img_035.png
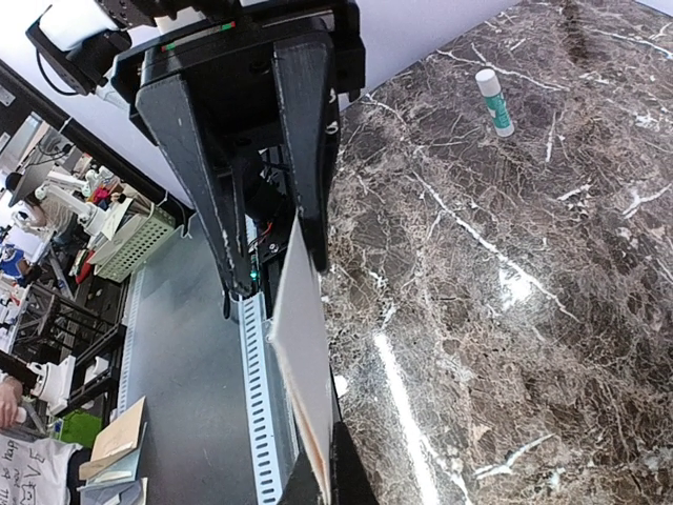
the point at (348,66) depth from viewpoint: 0.13 m
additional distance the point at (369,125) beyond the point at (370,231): 0.12 m
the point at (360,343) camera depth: 0.37 m
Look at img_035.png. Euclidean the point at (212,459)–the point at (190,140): 0.43 m
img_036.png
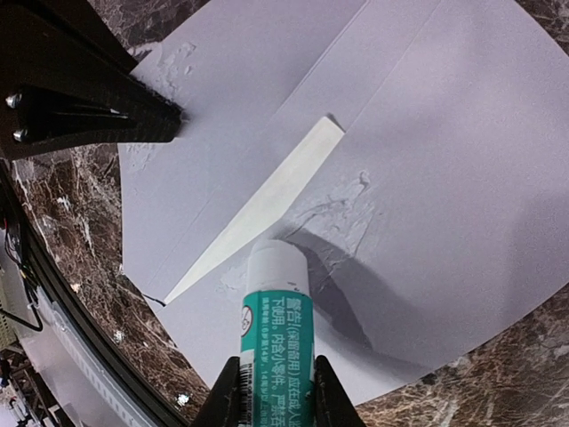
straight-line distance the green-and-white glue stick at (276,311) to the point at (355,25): 0.09 m
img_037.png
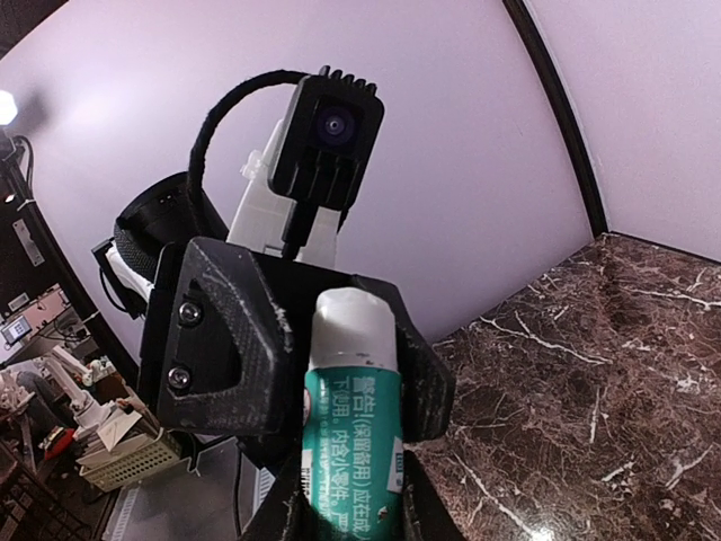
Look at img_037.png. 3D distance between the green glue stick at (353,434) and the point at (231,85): 0.64 m
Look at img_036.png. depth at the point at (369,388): 0.11 m
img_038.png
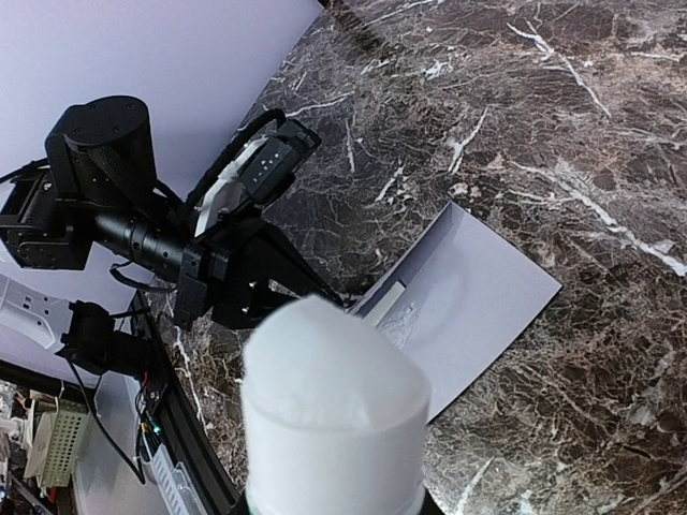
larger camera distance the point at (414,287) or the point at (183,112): the point at (183,112)
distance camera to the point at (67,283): 0.57 m
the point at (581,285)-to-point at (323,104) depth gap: 0.27 m
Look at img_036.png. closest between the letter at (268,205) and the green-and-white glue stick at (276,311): the green-and-white glue stick
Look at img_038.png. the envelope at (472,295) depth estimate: 0.23 m
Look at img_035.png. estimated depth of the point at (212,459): 0.40 m
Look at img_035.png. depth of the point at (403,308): 0.37 m
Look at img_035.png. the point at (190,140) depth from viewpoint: 0.11 m
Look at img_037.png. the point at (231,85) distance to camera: 0.57 m
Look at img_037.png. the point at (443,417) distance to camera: 0.08 m
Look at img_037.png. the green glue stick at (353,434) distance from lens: 0.07 m
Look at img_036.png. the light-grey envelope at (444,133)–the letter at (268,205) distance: 0.07 m
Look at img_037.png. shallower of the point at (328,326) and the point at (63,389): the point at (328,326)
